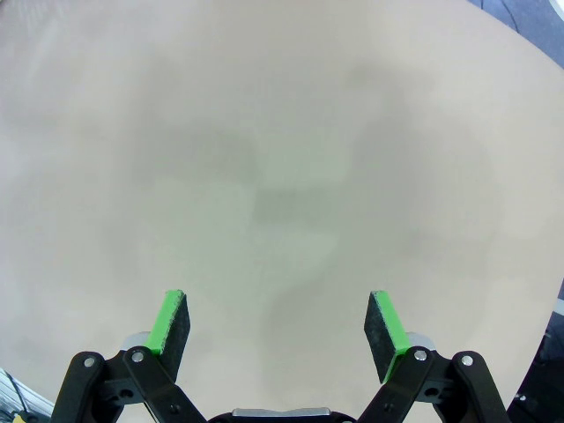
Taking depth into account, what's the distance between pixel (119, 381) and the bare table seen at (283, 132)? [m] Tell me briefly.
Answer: About 0.221 m.
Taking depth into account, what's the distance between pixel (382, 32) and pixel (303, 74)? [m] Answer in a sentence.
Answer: I'd say 0.092 m.
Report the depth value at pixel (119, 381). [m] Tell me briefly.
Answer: 0.080 m from the camera.
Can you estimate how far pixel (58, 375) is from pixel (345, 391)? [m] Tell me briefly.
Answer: Roughly 0.313 m in a straight line.
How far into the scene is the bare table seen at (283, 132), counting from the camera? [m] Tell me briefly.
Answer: Roughly 0.257 m from the viewpoint.
